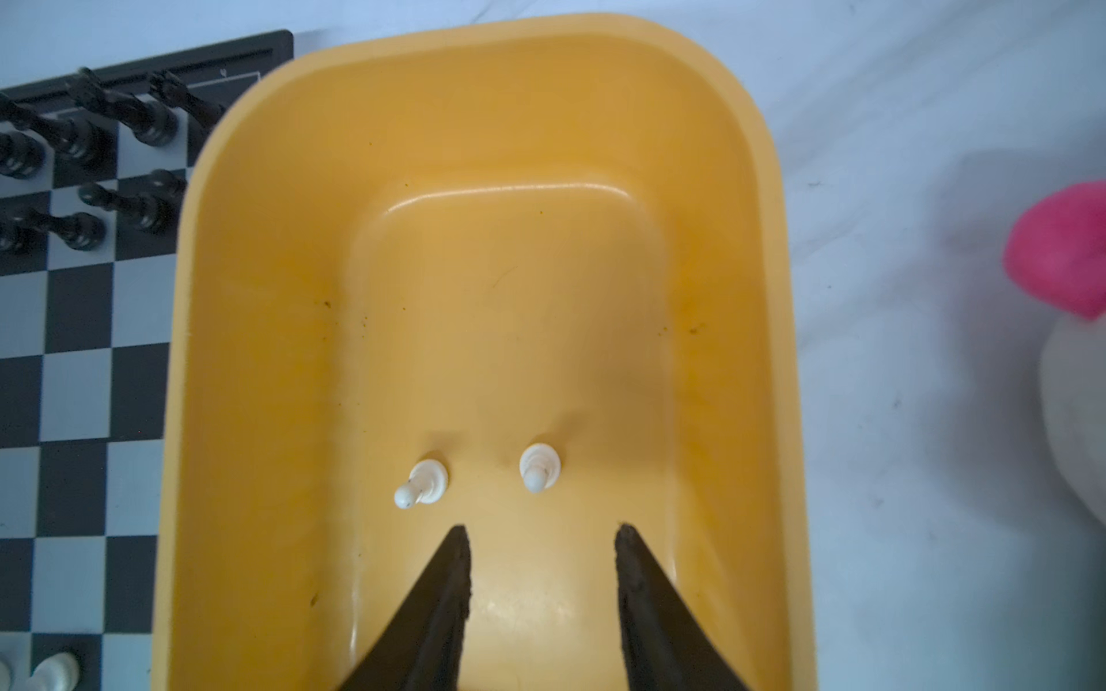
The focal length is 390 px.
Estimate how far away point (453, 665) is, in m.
0.079
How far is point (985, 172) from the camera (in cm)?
14.3
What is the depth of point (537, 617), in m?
0.150
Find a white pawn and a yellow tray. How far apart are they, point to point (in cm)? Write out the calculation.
White pawn: at (540, 470), depth ~ 13.8 cm
Yellow tray: at (778, 300), depth ~ 8.7 cm
Offset in the image plane ~ 7.6 cm
Depth offset = 13.8 - 8.7 = 5.1 cm
Distance = sqrt(offset in the image plane**2 + depth offset**2) = sqrt(7.6**2 + 5.1**2) = 9.2 cm
